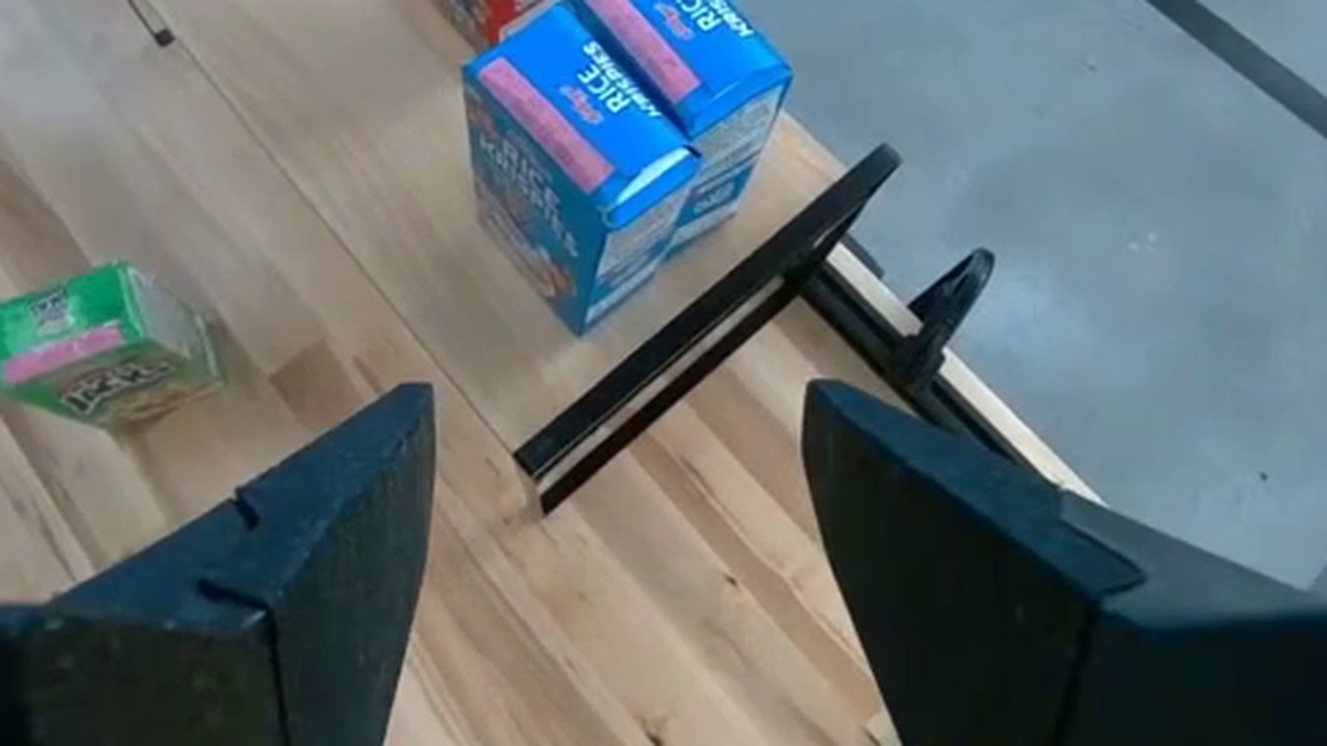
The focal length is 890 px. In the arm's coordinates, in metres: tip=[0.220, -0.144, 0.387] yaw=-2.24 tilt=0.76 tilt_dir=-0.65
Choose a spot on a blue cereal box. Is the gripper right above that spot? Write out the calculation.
Blue cereal box: pixel (588, 165)
Where the gripper would land: (579, 591)
Error right in the picture ≈ -0.001 m
Error up in the picture ≈ 0.104 m
Picture right, in the arm's axes = (cos(yaw), sin(yaw)) = (cos(-2.24), sin(-2.24)) = (-0.620, -0.784)
Picture up, in the arm's axes = (-sin(yaw), cos(yaw)) = (0.784, -0.620)
Move = error right · picture right + error up · picture up = -0.001 · (-0.620, -0.784) + 0.104 · (0.784, -0.620) = (0.082, -0.064) m
Goal = tip + move = (0.220, -0.144) + (0.082, -0.064) = (0.302, -0.208) m
Distance to move = √(0.082² + (-0.064)²) = 0.104 m
Lined up (within 0.02 m)? 0.104 ≥ 0.02, so no
